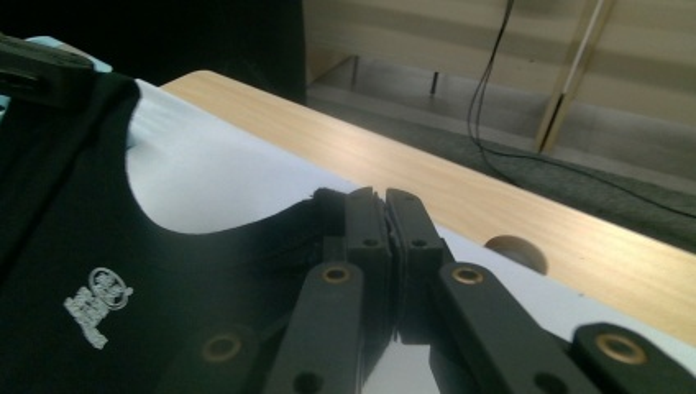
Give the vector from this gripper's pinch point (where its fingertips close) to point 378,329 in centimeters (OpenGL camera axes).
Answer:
(-0.2, -2.3, 3.3)

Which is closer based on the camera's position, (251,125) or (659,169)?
(251,125)

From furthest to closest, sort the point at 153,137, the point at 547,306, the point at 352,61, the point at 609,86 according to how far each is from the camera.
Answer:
the point at 352,61, the point at 609,86, the point at 153,137, the point at 547,306

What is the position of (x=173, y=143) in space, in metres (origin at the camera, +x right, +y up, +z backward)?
(-0.195, 0.059, -0.398)

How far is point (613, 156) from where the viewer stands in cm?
136.0

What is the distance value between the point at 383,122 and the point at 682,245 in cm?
111.6

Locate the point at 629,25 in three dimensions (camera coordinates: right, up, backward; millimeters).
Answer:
(806, 488, -1012)

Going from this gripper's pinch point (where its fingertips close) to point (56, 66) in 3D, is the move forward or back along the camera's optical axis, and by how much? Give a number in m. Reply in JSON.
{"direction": "forward", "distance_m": 0.056}

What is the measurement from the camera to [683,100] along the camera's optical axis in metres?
1.050

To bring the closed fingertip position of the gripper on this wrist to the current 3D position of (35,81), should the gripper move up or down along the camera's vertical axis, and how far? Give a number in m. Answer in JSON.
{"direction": "up", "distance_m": 0.061}

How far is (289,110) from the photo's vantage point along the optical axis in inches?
18.69

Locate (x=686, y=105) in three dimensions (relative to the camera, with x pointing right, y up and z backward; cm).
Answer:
(100.7, 26.8, -105.3)

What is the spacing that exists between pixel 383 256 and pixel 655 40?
52.86 inches

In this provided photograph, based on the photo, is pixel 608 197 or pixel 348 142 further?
pixel 608 197

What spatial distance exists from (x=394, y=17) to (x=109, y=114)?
4.523 ft

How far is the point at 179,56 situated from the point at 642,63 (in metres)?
1.541

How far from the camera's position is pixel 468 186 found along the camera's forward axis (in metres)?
0.352

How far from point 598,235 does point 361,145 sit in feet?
0.798

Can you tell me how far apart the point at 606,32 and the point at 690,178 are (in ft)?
2.131

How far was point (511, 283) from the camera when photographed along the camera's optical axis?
0.250 meters

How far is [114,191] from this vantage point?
0.166m

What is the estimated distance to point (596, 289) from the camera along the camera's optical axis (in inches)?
10.44

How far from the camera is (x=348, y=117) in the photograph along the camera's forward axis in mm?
1661

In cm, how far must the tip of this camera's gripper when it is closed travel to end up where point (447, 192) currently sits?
25.2

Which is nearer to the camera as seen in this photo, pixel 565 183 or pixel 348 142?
pixel 348 142

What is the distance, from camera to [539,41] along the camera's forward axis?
45.52 inches

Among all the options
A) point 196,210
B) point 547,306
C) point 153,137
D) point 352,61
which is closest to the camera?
point 547,306
